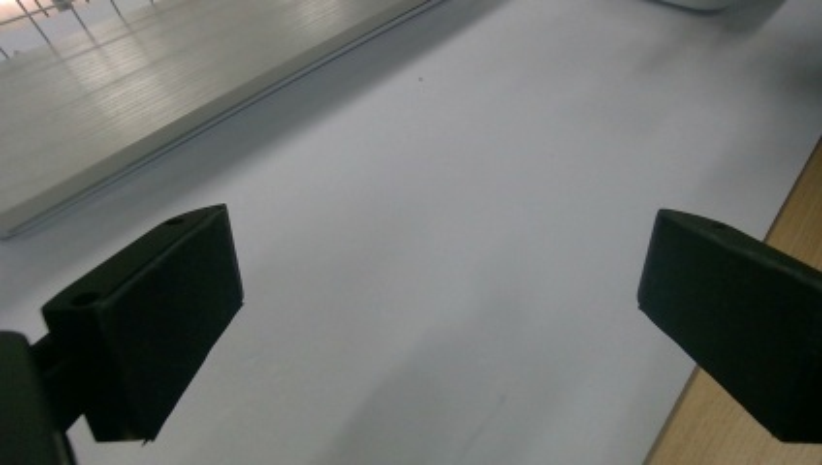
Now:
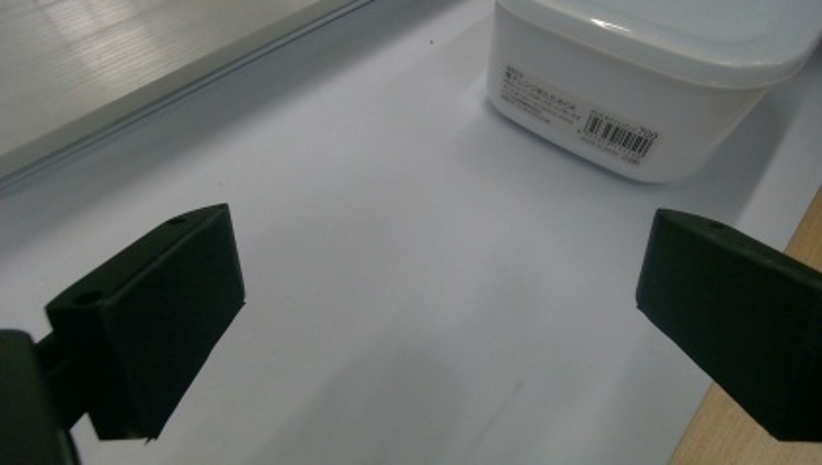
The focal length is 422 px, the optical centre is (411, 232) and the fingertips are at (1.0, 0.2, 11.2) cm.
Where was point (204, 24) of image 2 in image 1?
[213, 69]
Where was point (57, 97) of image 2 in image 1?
[76, 145]
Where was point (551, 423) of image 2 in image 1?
[535, 431]
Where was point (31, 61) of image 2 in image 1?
[55, 110]
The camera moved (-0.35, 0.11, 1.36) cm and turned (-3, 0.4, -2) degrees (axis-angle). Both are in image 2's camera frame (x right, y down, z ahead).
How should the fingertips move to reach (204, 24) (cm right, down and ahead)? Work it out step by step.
In image 1: (213, 69)
Lens distortion: small, but there's too little parallax to triangulate reliably
Estimated depth: about 23.6 cm
Right of the camera: about -11.7 cm
Down from the camera: about -11.8 cm
From the fingertips = (right, down, depth) - fingertips = (-11.7, -11.8, 23.6) - (1.0, 0.2, 11.2) = (-12.7, -12.0, 12.4) cm
Between the fingers? no
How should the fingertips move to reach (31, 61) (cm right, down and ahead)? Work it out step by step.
In image 1: (55, 110)
Lens distortion: small, but there's too little parallax to triangulate reliably
Estimated depth: about 21.8 cm
Right of the camera: about -19.8 cm
Down from the camera: about -9.0 cm
From the fingertips = (right, down, depth) - fingertips = (-19.8, -9.0, 21.8) - (1.0, 0.2, 11.2) = (-20.8, -9.2, 10.6) cm
Between the fingers? no
